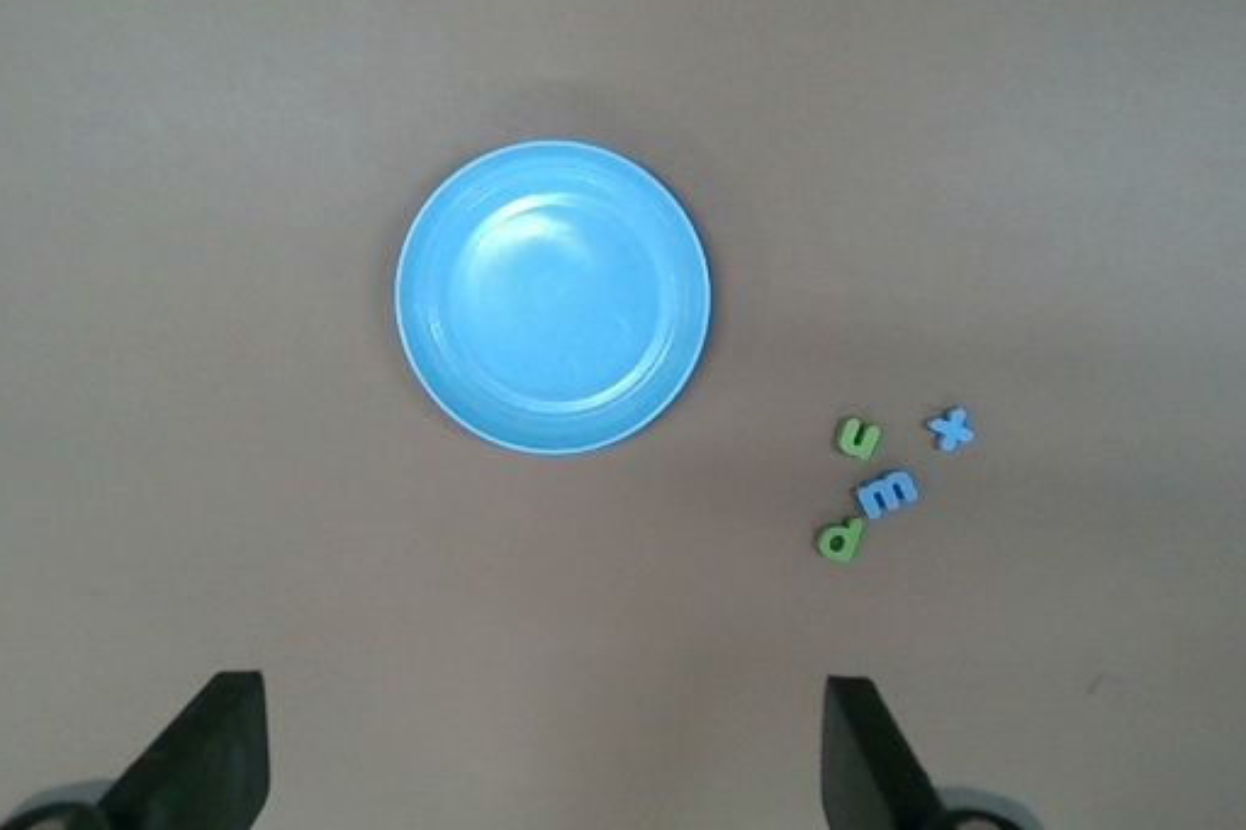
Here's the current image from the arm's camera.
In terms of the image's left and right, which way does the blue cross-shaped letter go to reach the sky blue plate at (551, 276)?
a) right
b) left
b)
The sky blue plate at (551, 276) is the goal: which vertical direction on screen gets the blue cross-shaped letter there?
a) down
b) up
b)
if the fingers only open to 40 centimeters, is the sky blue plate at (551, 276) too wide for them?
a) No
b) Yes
a)
